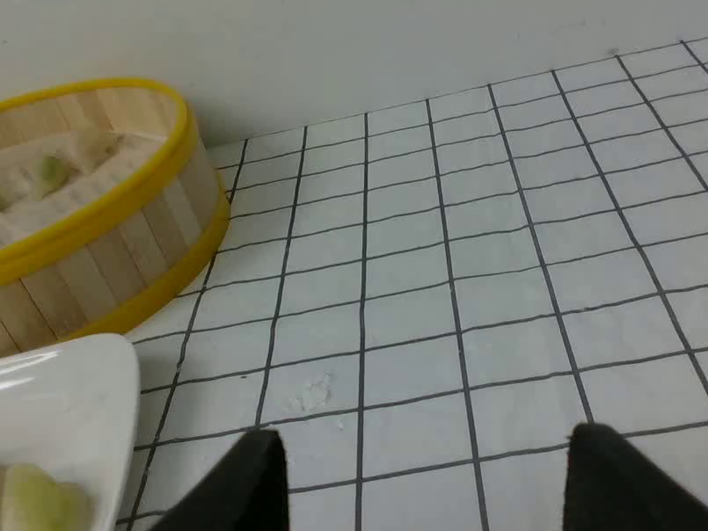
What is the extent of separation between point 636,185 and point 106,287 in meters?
0.29

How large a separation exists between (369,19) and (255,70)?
9.3 cm

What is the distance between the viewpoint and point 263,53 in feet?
1.92

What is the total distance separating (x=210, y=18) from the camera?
0.57m

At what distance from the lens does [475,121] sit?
54.8cm

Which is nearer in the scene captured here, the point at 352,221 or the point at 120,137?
the point at 352,221

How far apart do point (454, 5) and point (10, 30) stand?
1.030 feet

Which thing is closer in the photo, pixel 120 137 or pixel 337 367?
pixel 337 367

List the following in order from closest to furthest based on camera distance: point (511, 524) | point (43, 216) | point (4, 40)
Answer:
point (511, 524), point (43, 216), point (4, 40)

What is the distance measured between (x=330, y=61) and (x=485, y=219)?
20.9 cm

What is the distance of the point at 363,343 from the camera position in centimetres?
38.5

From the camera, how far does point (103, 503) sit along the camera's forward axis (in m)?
0.33

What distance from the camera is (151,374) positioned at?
40.8cm

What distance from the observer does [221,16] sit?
572mm

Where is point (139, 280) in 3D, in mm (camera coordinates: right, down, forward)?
(-117, 8, 445)

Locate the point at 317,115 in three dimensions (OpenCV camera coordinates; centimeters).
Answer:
(-2.8, -11.4, 61.3)

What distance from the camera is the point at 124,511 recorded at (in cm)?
33.6

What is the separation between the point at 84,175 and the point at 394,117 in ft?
0.73

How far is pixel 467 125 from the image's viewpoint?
545 millimetres

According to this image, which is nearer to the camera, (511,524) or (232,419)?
(511,524)

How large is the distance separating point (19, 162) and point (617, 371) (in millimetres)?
456

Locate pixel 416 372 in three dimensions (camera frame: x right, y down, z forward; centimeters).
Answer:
(2.8, 4.8, 35.8)

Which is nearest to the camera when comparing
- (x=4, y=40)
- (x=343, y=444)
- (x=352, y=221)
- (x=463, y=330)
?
(x=343, y=444)
